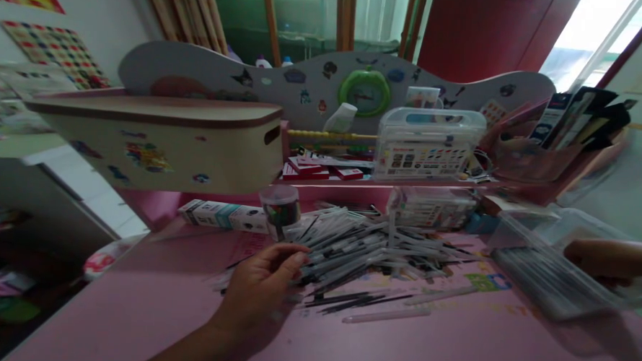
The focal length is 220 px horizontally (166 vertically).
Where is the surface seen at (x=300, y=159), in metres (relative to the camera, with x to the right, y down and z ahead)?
(-0.032, -0.049, 0.414)

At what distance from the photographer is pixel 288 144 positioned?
1.454 ft

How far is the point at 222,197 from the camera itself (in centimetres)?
56.0

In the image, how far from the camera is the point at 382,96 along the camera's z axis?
0.404 meters

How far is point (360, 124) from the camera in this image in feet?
1.449

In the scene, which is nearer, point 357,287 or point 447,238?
point 357,287

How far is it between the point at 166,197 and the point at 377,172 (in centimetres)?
43.6

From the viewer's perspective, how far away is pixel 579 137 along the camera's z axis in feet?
1.018

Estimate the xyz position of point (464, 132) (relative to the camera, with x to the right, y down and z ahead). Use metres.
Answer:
(0.227, -0.101, 0.332)

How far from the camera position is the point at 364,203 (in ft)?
1.842

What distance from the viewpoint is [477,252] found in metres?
0.387

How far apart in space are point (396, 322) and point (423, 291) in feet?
0.252

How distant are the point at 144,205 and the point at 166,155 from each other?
24.2 centimetres

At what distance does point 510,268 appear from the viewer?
0.330 meters

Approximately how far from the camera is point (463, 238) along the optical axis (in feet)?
1.380

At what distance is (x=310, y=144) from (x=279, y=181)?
4.61 inches

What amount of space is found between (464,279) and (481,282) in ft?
0.093

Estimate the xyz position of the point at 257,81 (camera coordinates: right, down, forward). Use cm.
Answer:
(-10.1, -21.8, 41.8)

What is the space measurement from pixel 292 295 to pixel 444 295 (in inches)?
9.13

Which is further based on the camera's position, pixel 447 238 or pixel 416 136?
pixel 447 238
